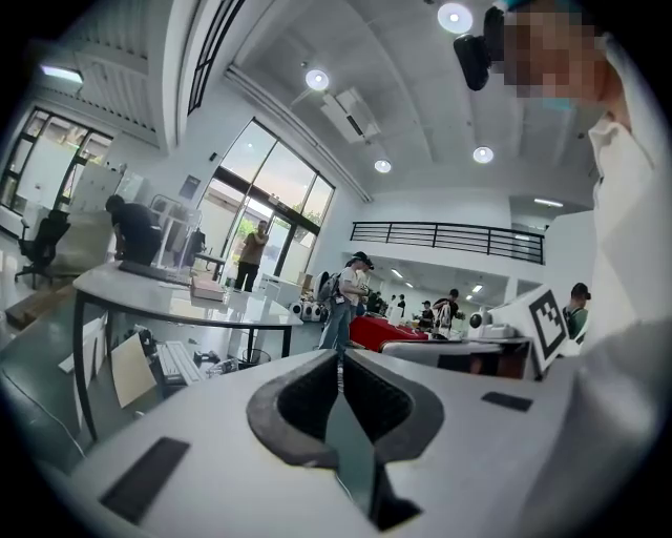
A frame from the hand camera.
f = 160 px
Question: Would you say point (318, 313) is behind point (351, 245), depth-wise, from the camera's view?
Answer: no

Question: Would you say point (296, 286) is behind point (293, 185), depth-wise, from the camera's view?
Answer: no

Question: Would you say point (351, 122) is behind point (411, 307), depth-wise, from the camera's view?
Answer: no

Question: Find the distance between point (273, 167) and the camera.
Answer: about 387 cm

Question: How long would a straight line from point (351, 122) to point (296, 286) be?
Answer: about 419 cm

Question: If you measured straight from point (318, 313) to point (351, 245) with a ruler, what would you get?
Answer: about 298 cm

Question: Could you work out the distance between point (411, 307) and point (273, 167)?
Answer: about 677 cm

